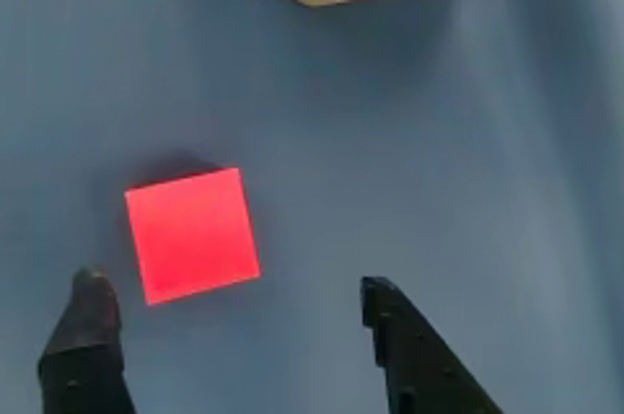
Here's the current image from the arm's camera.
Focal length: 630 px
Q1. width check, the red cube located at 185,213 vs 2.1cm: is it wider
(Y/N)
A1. Y

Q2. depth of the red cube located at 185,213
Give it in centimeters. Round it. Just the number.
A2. 19

